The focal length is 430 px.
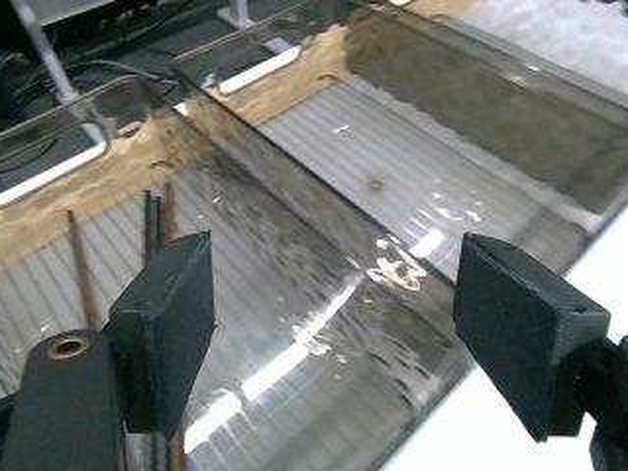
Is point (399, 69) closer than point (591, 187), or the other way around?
point (591, 187)

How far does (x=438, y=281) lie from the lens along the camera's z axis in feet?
0.600

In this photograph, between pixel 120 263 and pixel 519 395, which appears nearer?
pixel 519 395

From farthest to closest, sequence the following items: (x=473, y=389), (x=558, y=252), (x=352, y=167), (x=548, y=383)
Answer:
(x=352, y=167) > (x=558, y=252) > (x=473, y=389) > (x=548, y=383)

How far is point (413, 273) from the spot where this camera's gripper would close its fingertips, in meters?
0.091

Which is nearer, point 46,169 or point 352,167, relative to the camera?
point 46,169

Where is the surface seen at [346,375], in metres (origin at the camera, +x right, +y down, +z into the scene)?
(0.017, 0.076, 0.231)

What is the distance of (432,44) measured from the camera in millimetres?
301

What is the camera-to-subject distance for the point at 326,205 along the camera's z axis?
222 millimetres

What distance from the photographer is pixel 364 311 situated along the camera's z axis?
0.206 metres

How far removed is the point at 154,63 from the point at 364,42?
4.761ft

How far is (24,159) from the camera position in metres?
0.254

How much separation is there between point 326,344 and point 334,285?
4.6 centimetres

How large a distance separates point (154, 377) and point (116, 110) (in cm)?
25.4

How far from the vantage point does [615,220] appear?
29.5cm

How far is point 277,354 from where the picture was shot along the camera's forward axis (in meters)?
0.238

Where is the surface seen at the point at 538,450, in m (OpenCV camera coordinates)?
(0.111, 0.106, 0.213)

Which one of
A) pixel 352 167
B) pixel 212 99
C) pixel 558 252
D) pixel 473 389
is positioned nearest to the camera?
pixel 473 389

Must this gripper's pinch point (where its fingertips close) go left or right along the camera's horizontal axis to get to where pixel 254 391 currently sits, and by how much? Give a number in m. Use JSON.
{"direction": "left", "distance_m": 0.037}

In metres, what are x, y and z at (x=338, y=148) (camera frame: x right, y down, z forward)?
(0.019, -0.069, 0.338)

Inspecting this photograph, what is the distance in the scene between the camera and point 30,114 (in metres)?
1.378

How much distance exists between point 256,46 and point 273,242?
0.167 m

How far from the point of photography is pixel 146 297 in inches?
2.80

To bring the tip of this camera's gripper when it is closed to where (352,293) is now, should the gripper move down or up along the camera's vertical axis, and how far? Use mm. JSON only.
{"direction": "down", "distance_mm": 20}

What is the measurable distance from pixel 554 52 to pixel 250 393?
40.4 centimetres

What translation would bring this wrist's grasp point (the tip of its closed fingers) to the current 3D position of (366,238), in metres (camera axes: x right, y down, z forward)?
(0.020, -0.006, 0.095)

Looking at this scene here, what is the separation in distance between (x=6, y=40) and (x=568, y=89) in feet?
6.170
